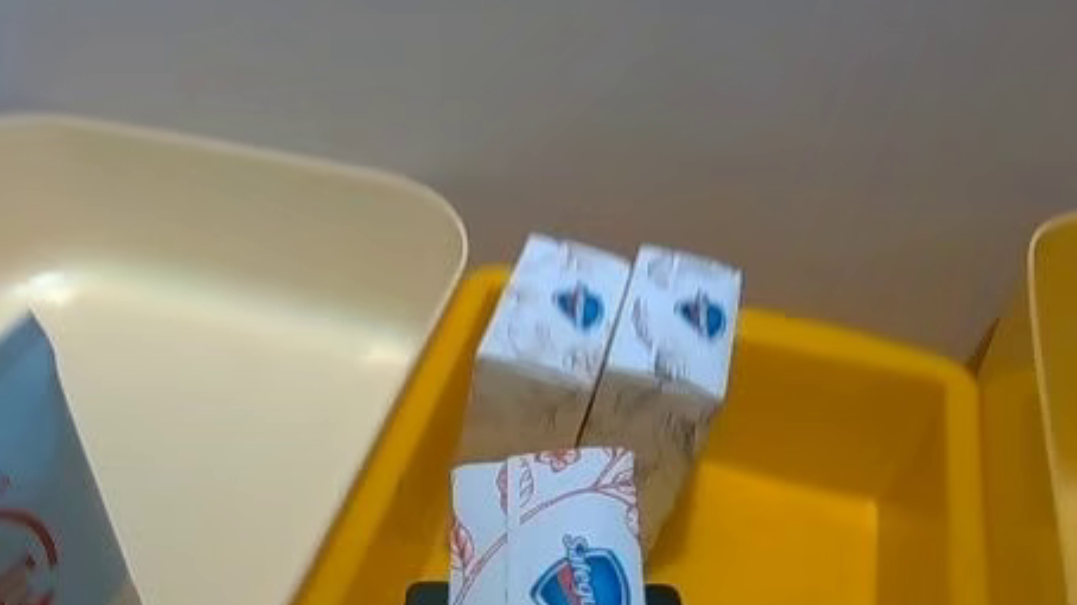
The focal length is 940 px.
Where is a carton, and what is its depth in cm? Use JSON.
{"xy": [663, 383], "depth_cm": 26.3}
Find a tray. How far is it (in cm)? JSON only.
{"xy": [821, 549], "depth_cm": 34.8}
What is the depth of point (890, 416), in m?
0.33
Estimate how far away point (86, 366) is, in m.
0.41
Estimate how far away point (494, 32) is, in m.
0.32
